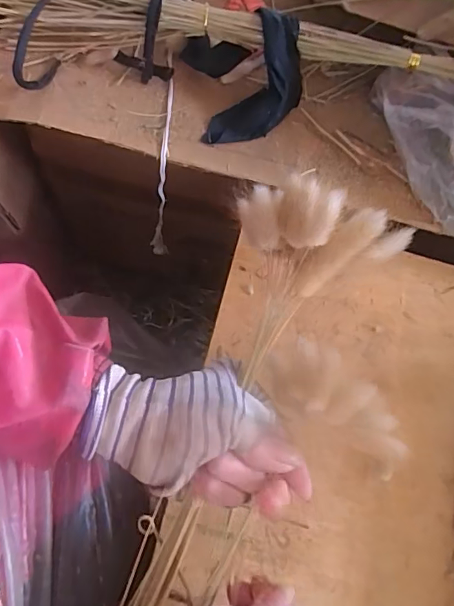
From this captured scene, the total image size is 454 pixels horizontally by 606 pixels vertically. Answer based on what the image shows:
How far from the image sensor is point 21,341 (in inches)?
11.16

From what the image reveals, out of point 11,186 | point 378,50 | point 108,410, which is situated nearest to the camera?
point 108,410

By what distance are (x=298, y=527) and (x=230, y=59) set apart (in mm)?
367

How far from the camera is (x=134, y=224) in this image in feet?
2.23

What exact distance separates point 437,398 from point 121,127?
33.1 centimetres

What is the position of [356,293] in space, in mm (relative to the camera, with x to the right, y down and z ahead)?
(104, -11, 415)

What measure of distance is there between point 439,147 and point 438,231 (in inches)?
2.66

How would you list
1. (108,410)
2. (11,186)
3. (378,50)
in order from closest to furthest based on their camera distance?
(108,410)
(378,50)
(11,186)

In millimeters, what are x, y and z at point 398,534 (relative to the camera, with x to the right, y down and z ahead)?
(118, 160, 387)

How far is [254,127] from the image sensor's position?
0.39 metres

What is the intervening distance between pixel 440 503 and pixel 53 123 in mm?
414

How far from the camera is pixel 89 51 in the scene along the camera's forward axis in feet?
1.22

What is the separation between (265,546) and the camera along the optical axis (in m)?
0.37

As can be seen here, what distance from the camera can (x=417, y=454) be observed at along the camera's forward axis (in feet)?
1.31

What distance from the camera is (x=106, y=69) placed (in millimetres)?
386

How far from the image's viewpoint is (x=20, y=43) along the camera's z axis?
327mm

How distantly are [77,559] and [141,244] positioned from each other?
0.48 metres

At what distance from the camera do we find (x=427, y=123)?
0.39m

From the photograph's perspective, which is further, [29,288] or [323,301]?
[323,301]

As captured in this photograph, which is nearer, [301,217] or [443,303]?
[301,217]

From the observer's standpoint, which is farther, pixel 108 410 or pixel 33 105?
pixel 33 105

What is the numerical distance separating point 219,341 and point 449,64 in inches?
10.51

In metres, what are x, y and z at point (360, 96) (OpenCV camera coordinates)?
(0.118, -0.187, 0.427)
